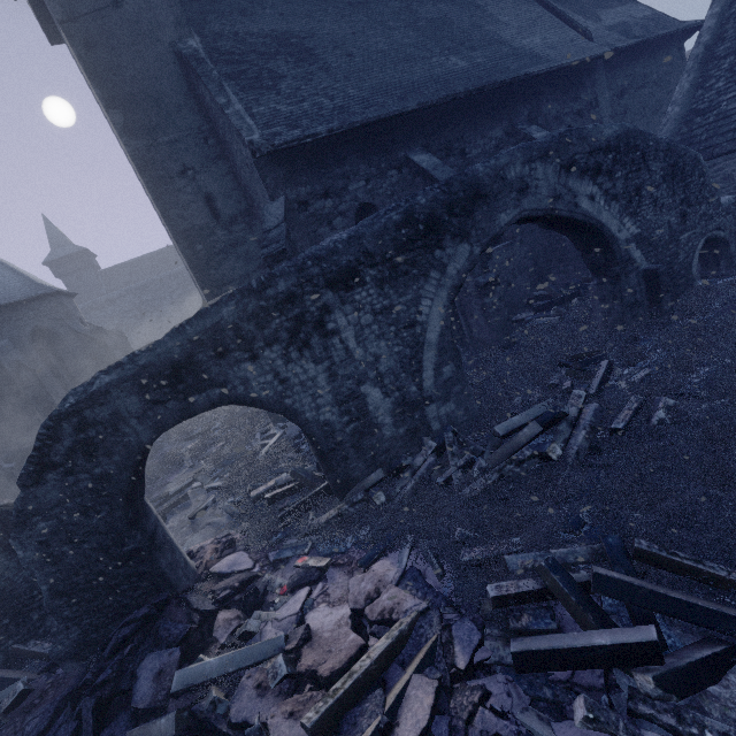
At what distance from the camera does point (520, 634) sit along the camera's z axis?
3.74m

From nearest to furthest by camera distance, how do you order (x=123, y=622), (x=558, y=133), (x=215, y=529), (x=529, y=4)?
(x=123, y=622)
(x=558, y=133)
(x=215, y=529)
(x=529, y=4)

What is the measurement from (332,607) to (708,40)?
65.6 ft

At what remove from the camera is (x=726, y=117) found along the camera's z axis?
11.2 m

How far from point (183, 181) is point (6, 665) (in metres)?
11.3

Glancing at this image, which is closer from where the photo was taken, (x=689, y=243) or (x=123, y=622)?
(x=123, y=622)

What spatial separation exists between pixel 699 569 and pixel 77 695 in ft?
23.6

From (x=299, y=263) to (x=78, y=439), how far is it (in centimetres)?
410

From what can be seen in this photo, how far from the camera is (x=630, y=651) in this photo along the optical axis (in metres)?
3.13

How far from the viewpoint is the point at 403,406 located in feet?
22.6

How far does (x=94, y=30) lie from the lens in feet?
30.9

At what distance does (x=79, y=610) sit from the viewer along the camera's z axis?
5.58m

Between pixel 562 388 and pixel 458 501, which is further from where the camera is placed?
pixel 562 388

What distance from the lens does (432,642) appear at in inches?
157

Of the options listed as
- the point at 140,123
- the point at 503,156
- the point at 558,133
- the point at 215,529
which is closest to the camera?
the point at 503,156

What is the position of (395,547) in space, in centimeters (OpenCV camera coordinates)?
(41, 276, 564)

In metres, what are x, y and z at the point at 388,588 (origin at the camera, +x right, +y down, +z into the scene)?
(0.26, 2.87, 4.80)

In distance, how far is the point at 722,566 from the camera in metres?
3.47

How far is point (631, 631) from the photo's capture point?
3.22m

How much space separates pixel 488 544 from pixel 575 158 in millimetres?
7349

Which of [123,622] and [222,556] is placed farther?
[222,556]

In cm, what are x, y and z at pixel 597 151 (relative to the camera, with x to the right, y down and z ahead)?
(465, -439, 746)

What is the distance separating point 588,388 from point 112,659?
8.83 m
